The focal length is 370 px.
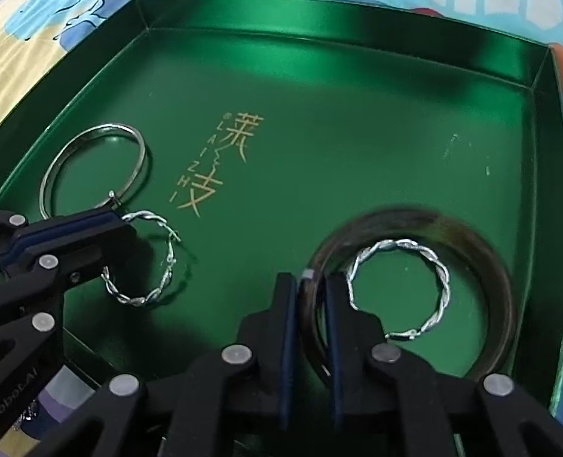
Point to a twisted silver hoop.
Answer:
(163, 267)

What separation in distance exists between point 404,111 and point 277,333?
0.428 feet

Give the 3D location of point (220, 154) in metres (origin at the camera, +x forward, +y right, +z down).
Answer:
(0.175, -0.030, -0.036)

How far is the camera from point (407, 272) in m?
0.13

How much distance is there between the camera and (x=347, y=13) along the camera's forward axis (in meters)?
0.18

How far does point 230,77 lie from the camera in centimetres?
20.5

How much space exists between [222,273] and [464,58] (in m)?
0.17

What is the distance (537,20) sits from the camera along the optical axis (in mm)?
190

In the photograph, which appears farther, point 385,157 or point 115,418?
point 385,157

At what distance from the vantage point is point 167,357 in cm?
12.8

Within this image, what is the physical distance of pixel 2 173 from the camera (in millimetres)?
190

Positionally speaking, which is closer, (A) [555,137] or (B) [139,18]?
(A) [555,137]

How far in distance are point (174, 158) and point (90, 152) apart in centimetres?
6.0

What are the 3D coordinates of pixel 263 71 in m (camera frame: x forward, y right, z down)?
(0.202, -0.011, -0.092)

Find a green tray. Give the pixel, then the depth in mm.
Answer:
(374, 70), 188 mm

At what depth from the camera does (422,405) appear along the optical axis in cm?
6.3

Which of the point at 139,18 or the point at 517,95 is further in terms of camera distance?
the point at 139,18

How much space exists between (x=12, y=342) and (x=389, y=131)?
173mm

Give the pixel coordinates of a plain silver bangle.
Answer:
(94, 166)

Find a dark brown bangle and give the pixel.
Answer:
(482, 261)

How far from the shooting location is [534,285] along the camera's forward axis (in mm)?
110
